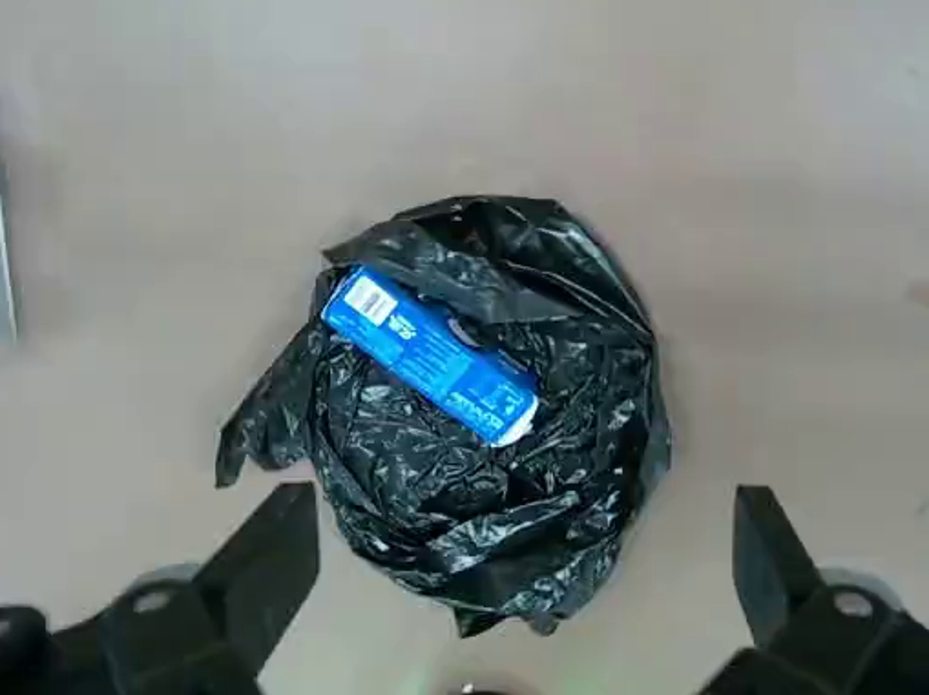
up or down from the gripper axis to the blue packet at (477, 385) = down
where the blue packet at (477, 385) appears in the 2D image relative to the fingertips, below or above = above
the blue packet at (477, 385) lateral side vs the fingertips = left
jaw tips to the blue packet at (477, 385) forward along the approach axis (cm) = 40.0
